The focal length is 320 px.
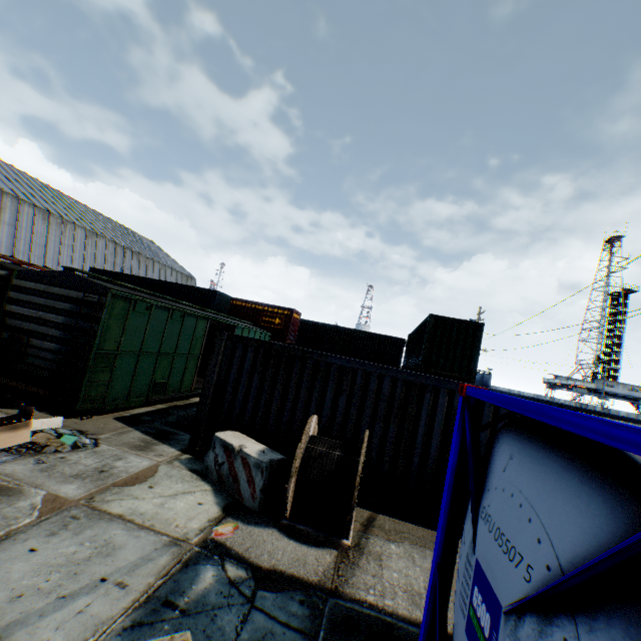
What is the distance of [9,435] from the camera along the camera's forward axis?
5984 millimetres

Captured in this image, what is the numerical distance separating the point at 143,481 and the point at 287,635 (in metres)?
3.91

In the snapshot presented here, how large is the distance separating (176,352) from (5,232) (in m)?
31.1

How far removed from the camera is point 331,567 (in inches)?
184

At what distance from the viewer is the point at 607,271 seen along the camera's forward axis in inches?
2327

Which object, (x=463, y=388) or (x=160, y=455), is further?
(x=160, y=455)

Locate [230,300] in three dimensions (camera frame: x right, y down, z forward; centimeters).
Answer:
(-770, -168, 2752)

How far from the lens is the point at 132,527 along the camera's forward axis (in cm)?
464

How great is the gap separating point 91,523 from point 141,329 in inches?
248

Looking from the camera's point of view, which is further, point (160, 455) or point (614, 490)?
point (160, 455)

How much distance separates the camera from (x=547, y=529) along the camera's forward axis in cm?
173

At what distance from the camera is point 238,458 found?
6.23 meters

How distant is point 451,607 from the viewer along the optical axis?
4383 mm

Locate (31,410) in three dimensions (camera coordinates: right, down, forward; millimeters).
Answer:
(-5709, 1771, 6332)

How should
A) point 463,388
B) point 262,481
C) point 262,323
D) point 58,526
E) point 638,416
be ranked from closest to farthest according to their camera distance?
1. point 463,388
2. point 58,526
3. point 262,481
4. point 262,323
5. point 638,416

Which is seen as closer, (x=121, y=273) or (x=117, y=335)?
(x=117, y=335)

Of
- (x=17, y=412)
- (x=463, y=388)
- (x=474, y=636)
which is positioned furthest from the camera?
(x=17, y=412)

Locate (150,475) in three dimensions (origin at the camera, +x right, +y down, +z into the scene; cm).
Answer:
(-331, 302, 625)

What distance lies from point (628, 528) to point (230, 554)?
4.73 m

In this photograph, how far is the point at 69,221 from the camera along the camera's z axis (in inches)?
1406

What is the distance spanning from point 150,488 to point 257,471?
1.94 metres

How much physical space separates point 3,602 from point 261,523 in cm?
318

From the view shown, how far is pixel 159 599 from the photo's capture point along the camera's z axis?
355 centimetres
